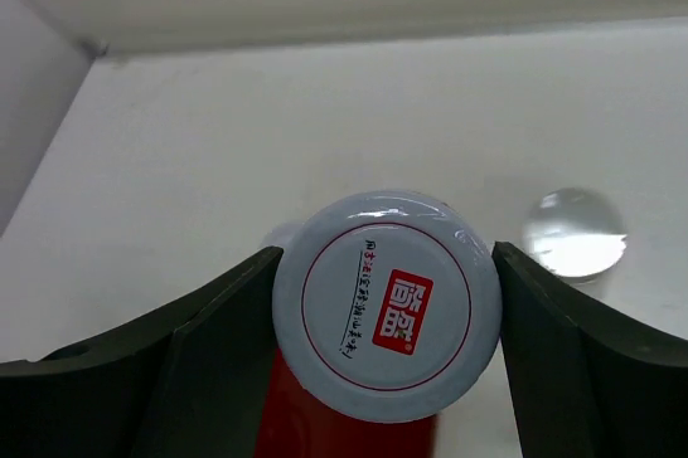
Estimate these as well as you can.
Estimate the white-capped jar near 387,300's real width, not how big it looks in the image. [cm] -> 5.8
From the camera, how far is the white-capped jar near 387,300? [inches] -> 4.9
